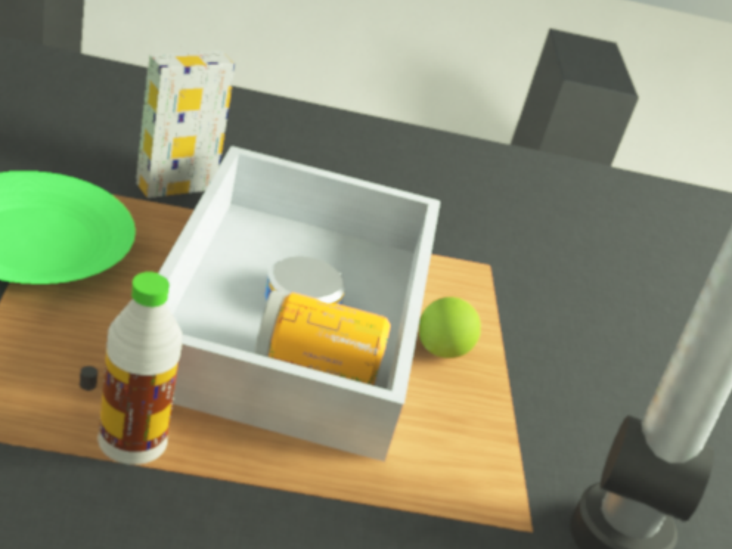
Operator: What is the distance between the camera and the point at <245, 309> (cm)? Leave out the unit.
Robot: 111.9
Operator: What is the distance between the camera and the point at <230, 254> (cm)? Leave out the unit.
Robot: 119.7
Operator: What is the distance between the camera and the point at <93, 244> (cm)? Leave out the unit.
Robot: 115.1
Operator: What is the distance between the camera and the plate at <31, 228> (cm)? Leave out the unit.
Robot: 115.2
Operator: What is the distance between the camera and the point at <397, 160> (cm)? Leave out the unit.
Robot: 148.3
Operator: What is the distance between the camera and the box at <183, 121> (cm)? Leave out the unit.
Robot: 122.5
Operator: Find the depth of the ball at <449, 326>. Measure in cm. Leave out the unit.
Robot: 108.8
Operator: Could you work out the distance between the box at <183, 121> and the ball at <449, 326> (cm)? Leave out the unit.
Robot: 40.7
